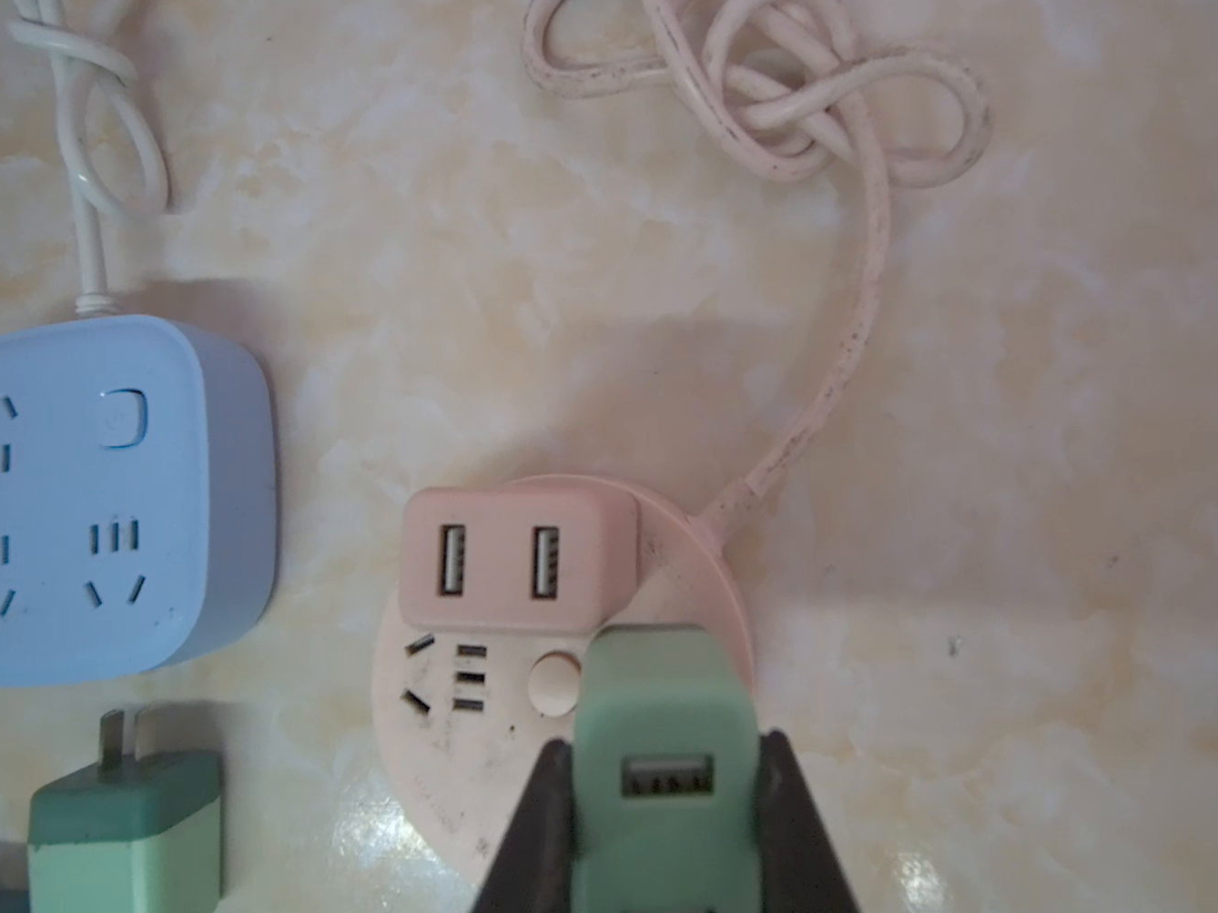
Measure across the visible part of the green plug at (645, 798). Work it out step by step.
True size ≈ 2.3 cm
Opposite edges: (573, 798), (754, 798)
Size in the image = 754 - 573 = 181 px
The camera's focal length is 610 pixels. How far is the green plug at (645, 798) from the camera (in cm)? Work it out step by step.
Depth = focal length * true size / size in the image = 610 * 2.3 / 181 = 7.8 cm
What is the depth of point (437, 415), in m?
0.196
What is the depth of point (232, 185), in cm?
21.3
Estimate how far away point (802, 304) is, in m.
0.186
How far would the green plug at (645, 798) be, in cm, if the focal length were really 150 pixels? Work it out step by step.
Depth = focal length * true size / size in the image = 150 * 2.3 / 181 = 1.9 cm
